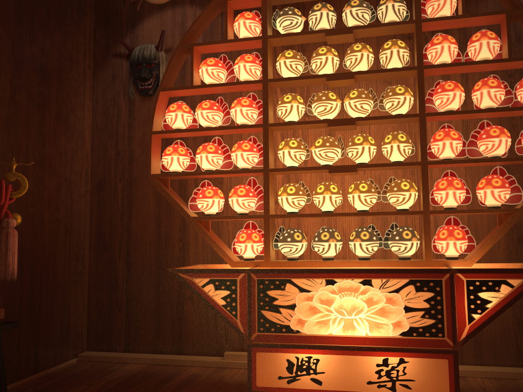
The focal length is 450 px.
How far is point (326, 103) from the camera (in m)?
2.108
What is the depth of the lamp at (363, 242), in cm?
209.1
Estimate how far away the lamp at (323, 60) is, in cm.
219.6
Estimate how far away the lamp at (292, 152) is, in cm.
219.2
